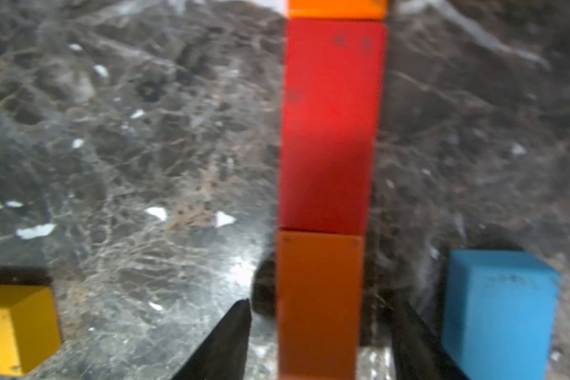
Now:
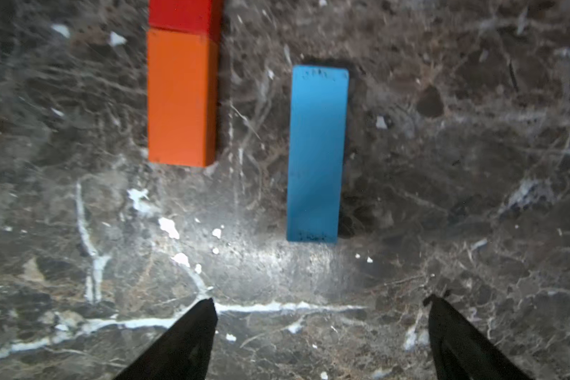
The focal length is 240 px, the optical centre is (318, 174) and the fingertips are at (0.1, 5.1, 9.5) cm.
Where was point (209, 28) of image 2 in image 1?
[364, 223]
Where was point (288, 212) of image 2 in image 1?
out of view
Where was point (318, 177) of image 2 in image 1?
out of view
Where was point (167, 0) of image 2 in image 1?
[305, 192]
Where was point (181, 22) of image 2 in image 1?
[325, 221]
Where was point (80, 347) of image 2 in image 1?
out of view
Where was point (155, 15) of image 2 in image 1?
[288, 213]
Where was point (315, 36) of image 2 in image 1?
[504, 199]
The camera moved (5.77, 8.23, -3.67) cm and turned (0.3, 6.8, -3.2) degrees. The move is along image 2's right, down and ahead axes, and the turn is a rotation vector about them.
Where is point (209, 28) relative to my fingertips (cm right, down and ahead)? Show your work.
Same point in image 1: (364, 223)
Lens distortion: small
Without the rotation = (364, 223) rotated by (-0.3, -6.8, 3.2) degrees = (332, 225)
Disparity in y = 225 - 28 = 197 px
Pixels from centre = 225 - 174 = 51 px
Depth = (focal length * move down - pixels from centre * move ahead) / disparity = (240 * 8.23 - 51 * (-3.67)) / 197 = (1975.2 - (-187.17)) / 197 = 2162.37 / 197 = 11.0 cm
Right of the camera ~ -5.0 cm
Down from the camera ~ -6.3 cm
Offset = (right, down, depth) - fingertips = (-5.0, -6.3, 11.0) - (0.1, 5.1, 9.5) = (-5.1, -11.4, 1.5) cm
Would closing now pinch that exact spot? no
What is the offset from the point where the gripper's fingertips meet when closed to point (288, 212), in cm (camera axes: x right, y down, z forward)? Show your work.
Same point in image 1: out of view, so can't triangulate
Depth ~ 13.0 cm
Right of the camera ~ -1.6 cm
Down from the camera ~ 1.9 cm
Offset = (right, down, depth) - fingertips = (-1.6, 1.9, 13.0) - (0.1, 5.1, 9.5) = (-1.7, -3.2, 3.5) cm
Would closing now pinch that exact spot? no
